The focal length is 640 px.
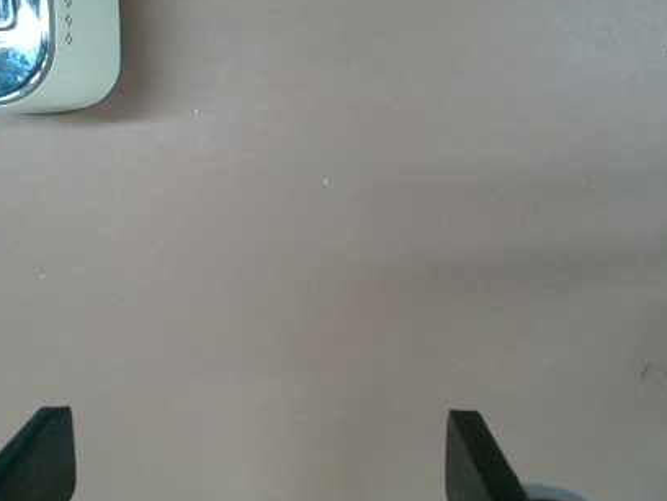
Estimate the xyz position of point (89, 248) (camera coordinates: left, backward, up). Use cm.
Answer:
(23.9, -60.6, 0.3)

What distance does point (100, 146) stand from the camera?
586mm

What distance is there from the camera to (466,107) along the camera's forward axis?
1.931 ft

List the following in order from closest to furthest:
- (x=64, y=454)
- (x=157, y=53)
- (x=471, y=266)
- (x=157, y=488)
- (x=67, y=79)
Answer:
(x=64, y=454) < (x=67, y=79) < (x=157, y=53) < (x=471, y=266) < (x=157, y=488)

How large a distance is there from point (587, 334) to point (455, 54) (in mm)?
301

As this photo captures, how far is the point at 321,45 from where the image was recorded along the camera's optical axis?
57.2 centimetres

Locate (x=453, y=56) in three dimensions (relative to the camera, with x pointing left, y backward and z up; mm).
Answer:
(-110, -578, 179)

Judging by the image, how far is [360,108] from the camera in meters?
0.59

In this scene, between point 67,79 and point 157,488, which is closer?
point 67,79

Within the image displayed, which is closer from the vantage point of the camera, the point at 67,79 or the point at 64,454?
the point at 64,454

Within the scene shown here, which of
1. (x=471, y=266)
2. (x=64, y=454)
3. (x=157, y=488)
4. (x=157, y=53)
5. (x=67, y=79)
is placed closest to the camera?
(x=64, y=454)

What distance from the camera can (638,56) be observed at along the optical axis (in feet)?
1.92

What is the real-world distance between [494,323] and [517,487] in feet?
1.74

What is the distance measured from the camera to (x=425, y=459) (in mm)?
663

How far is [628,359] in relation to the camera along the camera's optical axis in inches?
25.46

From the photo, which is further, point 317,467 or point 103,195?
point 317,467

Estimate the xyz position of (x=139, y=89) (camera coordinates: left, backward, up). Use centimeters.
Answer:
(18.1, -57.5, 15.1)

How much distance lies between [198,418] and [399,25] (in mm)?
430

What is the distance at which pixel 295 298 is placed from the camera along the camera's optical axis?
2.045 ft

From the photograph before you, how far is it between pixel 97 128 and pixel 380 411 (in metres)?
0.39

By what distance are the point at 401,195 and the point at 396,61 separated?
12.5 centimetres

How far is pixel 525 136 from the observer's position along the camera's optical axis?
596mm

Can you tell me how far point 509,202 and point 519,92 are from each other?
10.3 centimetres
